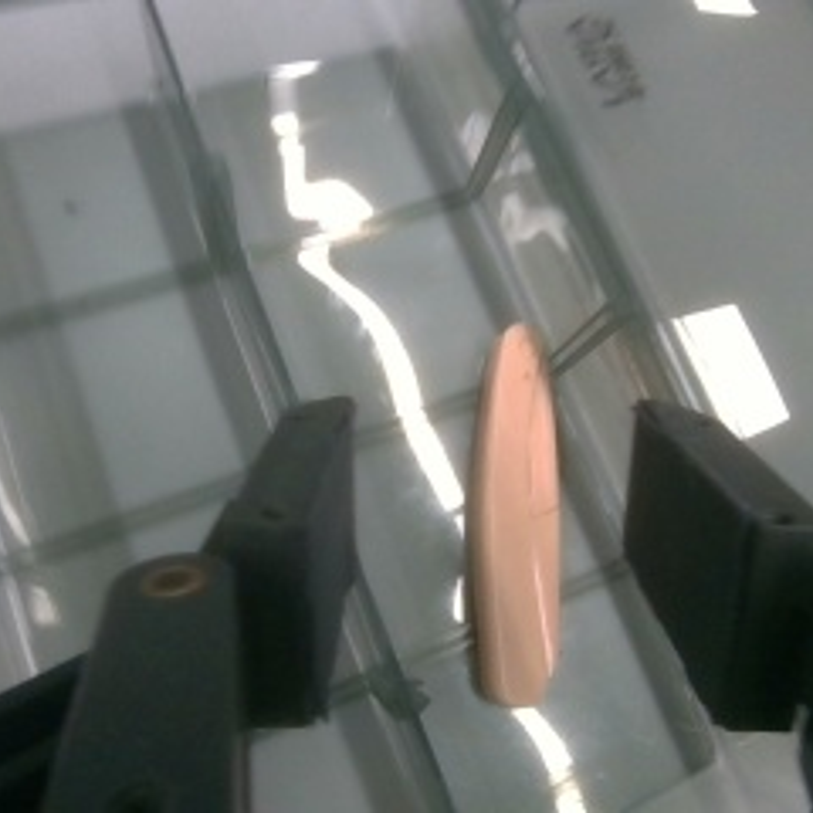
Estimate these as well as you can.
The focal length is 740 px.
teleop here, will the stick fit between the pads at 46 millimetres open?
yep
How long is the stick in reality (millimeters)?
80 millimetres
Camera-to-stick range (millimeters)?
155 millimetres
